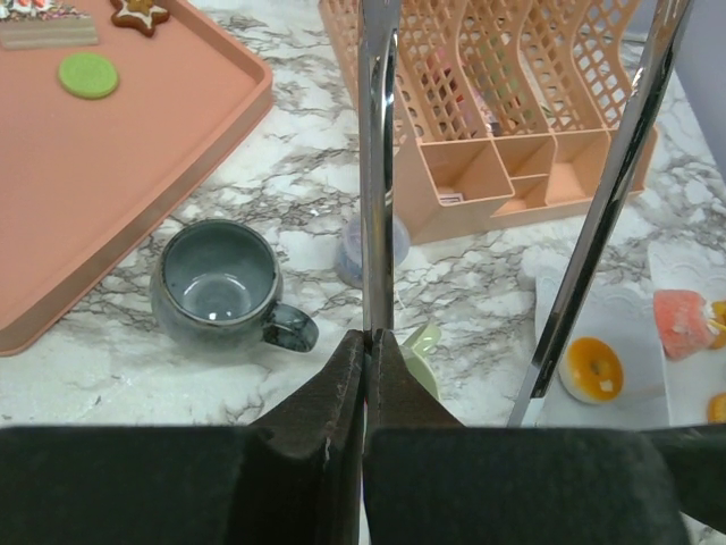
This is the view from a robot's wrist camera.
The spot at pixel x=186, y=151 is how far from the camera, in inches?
17.8 in
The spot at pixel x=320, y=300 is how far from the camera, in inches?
17.9 in
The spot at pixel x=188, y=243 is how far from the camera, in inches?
14.2 in
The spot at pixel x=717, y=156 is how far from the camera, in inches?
29.3 in
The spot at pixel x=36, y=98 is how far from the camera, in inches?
16.8 in
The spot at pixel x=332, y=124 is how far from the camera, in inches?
20.9 in
